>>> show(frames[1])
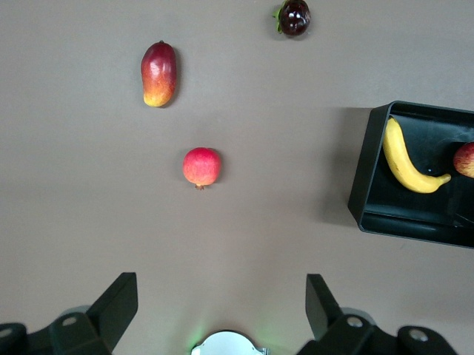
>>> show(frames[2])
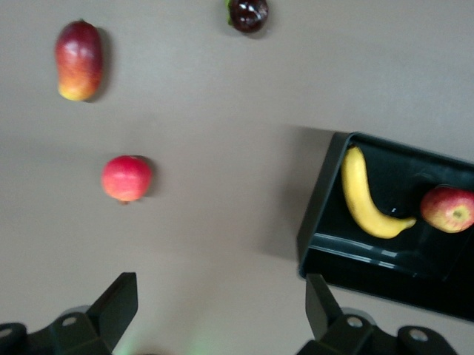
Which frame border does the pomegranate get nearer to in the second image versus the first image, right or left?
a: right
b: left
b

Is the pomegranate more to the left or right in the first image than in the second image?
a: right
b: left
a

